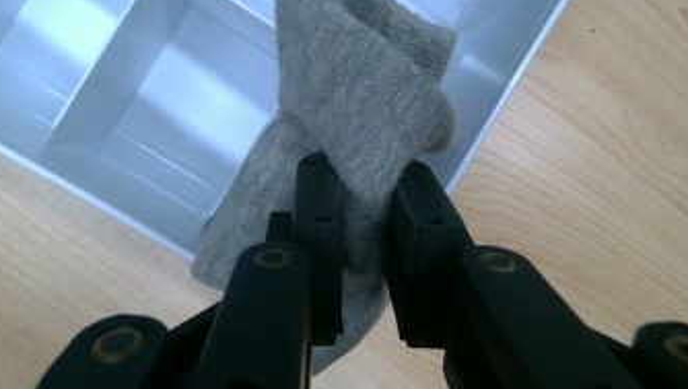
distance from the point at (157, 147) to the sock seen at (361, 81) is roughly 15 centimetres
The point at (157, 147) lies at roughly 20 centimetres from the camera.
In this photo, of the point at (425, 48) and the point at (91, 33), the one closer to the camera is the point at (425, 48).
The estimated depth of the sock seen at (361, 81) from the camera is 9 centimetres.
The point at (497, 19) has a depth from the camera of 20 centimetres.
